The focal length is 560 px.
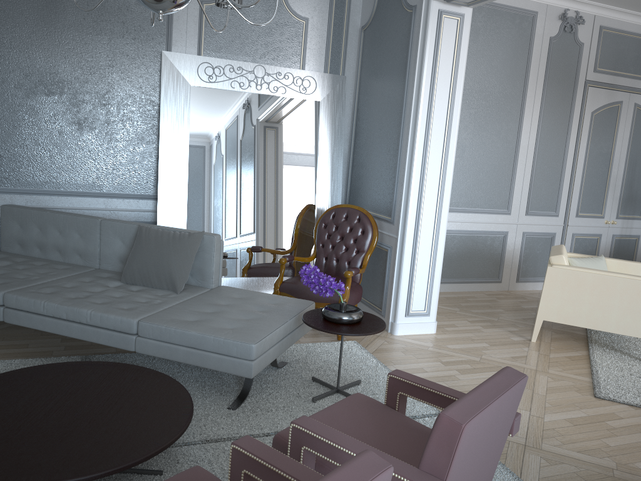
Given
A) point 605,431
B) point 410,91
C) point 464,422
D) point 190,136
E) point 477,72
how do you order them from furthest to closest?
point 477,72 > point 190,136 > point 410,91 > point 605,431 > point 464,422

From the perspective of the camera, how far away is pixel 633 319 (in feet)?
11.9

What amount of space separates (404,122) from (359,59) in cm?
94

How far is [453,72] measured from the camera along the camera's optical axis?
11.8 feet

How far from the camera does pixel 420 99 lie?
357 cm

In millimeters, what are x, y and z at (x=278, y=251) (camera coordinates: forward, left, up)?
(4251, 319, -158)

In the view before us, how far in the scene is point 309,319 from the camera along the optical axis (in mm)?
2695

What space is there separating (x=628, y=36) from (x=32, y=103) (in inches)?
209

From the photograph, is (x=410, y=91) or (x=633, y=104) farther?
(x=633, y=104)

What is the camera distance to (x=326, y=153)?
14.2 feet

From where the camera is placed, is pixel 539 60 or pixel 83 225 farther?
pixel 539 60

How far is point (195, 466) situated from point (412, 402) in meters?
1.53

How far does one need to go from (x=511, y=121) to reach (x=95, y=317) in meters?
4.00

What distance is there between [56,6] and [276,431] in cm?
305

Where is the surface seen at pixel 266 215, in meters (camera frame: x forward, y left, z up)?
(4.20, 0.41, 0.12)

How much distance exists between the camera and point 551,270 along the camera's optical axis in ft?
12.6

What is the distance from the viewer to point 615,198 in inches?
225

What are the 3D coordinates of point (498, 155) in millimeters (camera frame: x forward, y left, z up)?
(5094, -1635, 695)

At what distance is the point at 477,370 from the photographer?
3276mm

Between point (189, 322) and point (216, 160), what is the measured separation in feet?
5.70

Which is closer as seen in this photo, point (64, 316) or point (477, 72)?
point (64, 316)

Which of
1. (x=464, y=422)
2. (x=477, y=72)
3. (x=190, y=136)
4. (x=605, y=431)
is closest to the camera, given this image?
(x=464, y=422)

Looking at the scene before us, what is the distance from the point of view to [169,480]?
1.39 m
